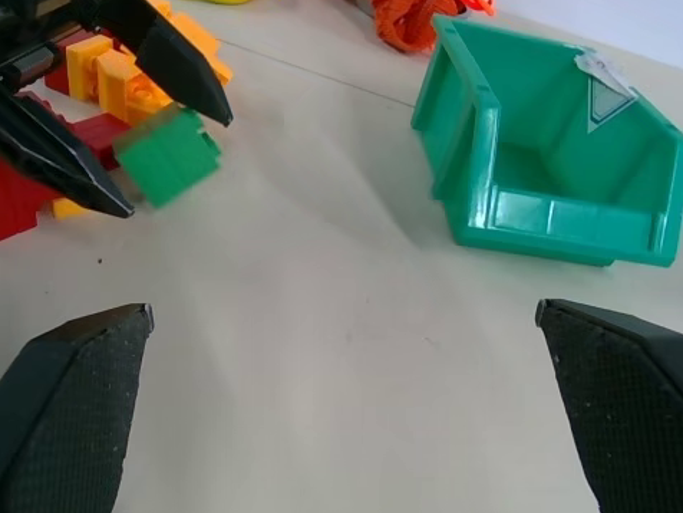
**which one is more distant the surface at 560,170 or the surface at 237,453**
the surface at 560,170

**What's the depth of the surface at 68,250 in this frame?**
10 inches

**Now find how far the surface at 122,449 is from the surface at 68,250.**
8 inches

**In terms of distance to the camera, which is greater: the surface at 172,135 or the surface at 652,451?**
the surface at 172,135

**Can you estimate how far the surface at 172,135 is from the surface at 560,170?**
11 inches

